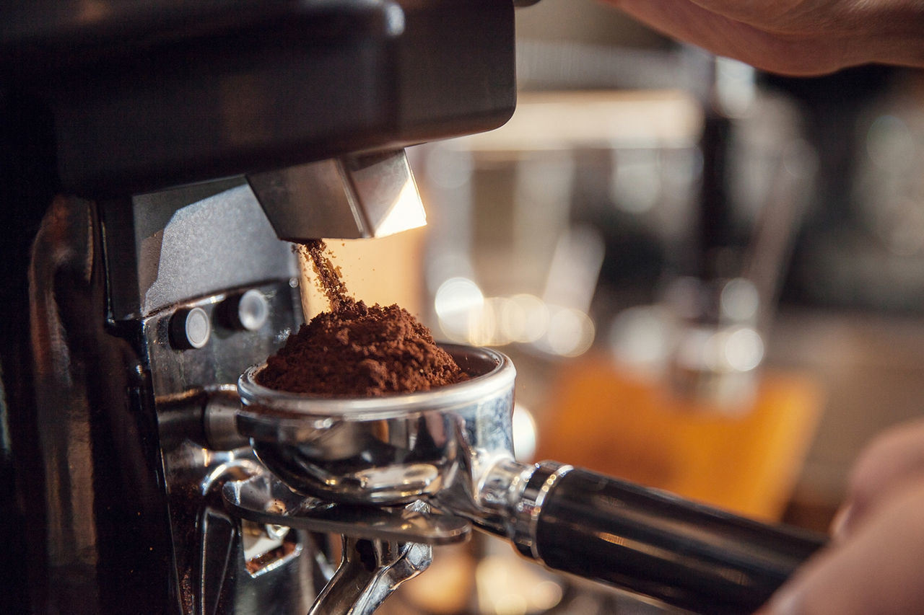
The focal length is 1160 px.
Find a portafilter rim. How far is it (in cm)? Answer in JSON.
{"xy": [382, 404], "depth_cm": 29.0}
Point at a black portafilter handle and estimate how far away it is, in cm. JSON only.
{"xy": [655, 542], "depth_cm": 29.8}
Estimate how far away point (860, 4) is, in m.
0.39
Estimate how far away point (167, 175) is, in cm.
30.6
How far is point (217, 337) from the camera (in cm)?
35.9
